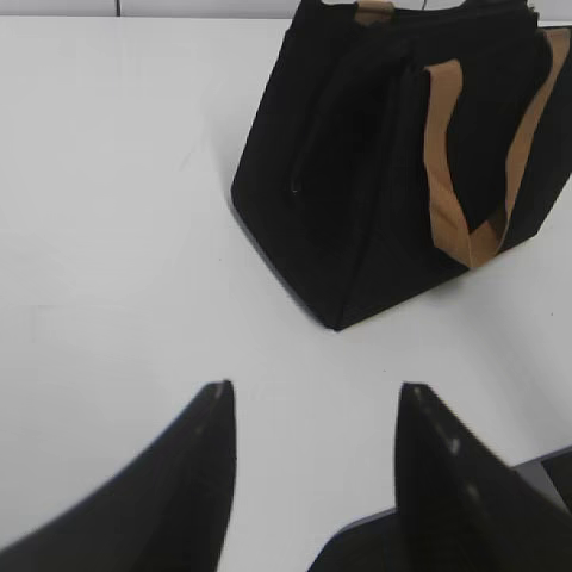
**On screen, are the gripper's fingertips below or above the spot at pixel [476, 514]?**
above

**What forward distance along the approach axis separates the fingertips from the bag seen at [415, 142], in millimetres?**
249 mm

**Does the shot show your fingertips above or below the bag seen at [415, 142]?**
below

